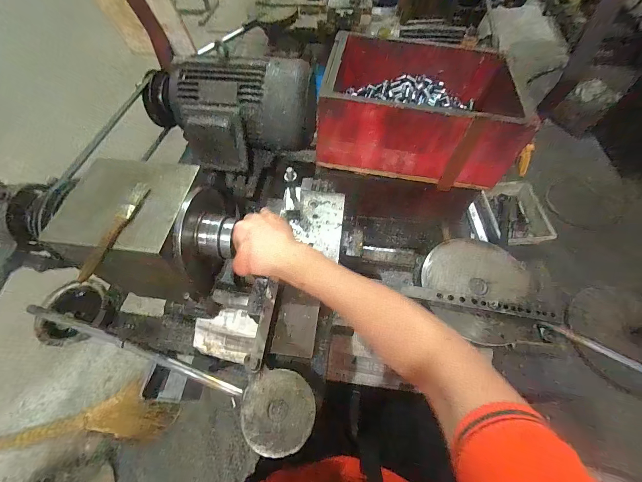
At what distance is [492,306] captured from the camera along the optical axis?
46.8 centimetres

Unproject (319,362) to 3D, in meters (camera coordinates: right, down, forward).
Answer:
(-0.002, 0.185, 0.447)

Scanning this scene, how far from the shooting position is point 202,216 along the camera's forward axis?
45.3 centimetres

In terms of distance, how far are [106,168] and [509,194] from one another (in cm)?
87.1

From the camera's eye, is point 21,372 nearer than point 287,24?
No

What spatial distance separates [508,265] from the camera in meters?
0.534

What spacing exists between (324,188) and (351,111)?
14.8 cm

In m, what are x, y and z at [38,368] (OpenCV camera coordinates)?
(-1.266, 0.570, 1.321)

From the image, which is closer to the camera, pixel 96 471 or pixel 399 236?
pixel 399 236

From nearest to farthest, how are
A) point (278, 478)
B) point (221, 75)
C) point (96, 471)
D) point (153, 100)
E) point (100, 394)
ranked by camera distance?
point (278, 478)
point (221, 75)
point (153, 100)
point (96, 471)
point (100, 394)

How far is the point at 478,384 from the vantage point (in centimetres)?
23.5

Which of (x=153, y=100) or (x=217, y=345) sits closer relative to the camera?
(x=217, y=345)

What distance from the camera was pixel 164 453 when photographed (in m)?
1.119

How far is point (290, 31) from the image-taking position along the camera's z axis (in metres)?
1.134

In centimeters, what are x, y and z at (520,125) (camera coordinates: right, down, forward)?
(31.5, -18.2, 46.5)

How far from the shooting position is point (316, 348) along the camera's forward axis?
450 millimetres

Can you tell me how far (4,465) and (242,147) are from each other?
1555 millimetres

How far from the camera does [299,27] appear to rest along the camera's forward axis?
1125 mm

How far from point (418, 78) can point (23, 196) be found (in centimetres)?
74.5

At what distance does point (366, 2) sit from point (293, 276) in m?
1.012

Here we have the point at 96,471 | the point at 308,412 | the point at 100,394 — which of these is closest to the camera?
the point at 308,412

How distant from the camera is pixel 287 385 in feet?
1.348

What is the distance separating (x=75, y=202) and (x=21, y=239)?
0.151 m
